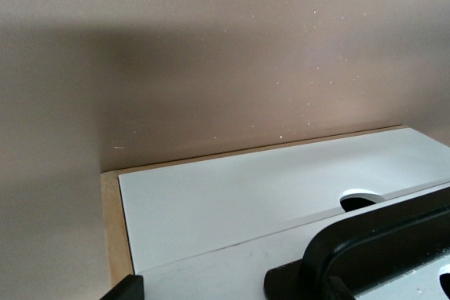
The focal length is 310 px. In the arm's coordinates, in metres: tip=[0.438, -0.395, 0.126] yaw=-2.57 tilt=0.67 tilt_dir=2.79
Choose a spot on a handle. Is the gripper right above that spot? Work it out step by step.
Handle: pixel (393, 239)
Where the gripper would land: (172, 154)
Error right in the picture ≈ 0.095 m
Error up in the picture ≈ 0.002 m
Picture right, in the arm's axes = (cos(yaw), sin(yaw)) = (cos(-2.57), sin(-2.57)) = (-0.841, -0.541)
Picture up, in the arm's axes = (-sin(yaw), cos(yaw)) = (0.541, -0.841)
Move = error right × picture right + error up × picture up = 0.095 × (-0.841, -0.541) + 0.002 × (0.541, -0.841) = (-0.079, -0.053) m
Target = tip + move = (0.438, -0.395) + (-0.079, -0.053) = (0.359, -0.448) m
Length of the move = √((-0.079)² + (-0.053)²) = 0.095 m
Lined up (within 0.02 m)? 0.095 ≥ 0.02, so no
